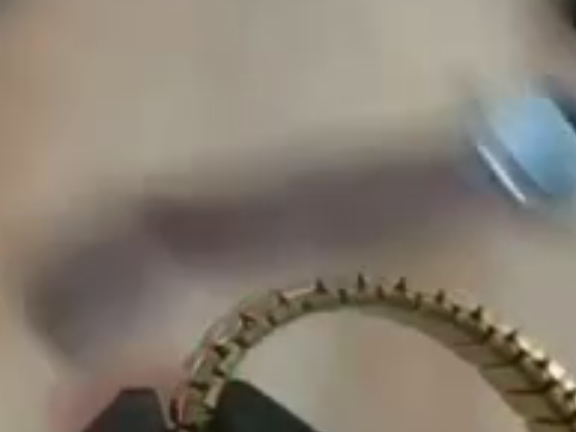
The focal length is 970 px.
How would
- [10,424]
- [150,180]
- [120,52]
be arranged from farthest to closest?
[120,52], [150,180], [10,424]

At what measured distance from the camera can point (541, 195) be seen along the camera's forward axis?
0.966 feet

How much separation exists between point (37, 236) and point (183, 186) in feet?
0.148

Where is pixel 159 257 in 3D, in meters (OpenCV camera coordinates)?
(-0.036, 0.012, 0.270)

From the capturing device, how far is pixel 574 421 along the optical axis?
12.2 cm

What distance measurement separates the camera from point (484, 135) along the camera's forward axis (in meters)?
0.304

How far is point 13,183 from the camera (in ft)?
0.907

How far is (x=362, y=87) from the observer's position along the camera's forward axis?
0.308m

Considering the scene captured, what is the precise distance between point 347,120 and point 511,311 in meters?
0.074

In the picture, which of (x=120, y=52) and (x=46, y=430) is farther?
(x=120, y=52)

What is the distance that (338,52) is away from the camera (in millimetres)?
313

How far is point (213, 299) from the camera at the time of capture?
26.5cm

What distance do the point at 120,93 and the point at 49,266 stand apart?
6.3 cm

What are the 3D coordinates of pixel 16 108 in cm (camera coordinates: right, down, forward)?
(-8.3, -3.3, 28.9)

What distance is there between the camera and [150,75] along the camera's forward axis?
30.1 centimetres

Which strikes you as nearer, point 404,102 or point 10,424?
point 10,424
